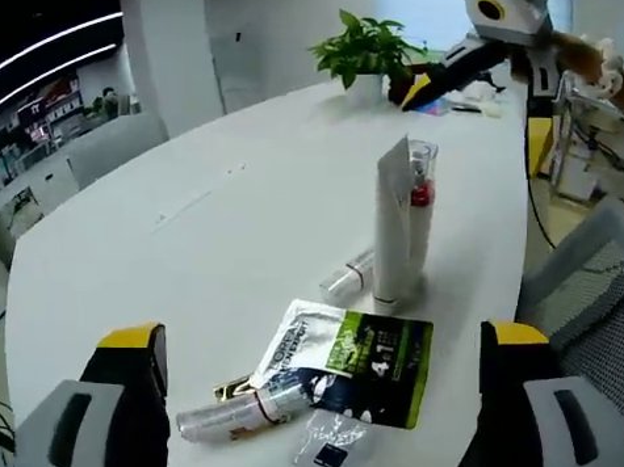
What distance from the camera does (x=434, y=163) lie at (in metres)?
0.223

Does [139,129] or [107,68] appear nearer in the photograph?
[139,129]

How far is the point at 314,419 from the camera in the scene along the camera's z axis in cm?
20.9

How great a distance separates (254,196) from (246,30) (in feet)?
9.412

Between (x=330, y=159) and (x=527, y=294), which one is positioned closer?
(x=527, y=294)

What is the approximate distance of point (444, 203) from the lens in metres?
0.423

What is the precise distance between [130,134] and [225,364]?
1095 millimetres

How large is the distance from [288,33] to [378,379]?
2.835 metres

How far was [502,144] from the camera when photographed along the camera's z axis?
0.579m

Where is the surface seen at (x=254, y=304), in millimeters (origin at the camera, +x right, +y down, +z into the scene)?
(-69, 87, 322)

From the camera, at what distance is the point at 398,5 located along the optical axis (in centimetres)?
150.6

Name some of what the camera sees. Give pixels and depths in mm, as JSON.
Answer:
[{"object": "white tube", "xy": [393, 222], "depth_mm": 198}, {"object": "green sachet", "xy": [355, 346], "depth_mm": 258}]

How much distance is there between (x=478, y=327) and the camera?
0.814 feet

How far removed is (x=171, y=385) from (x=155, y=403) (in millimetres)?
230

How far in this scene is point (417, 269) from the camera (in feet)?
0.961

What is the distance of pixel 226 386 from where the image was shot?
9.49 inches

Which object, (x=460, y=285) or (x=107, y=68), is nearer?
(x=460, y=285)

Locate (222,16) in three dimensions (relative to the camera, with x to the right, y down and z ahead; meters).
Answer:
(-1.066, -2.506, 2.379)
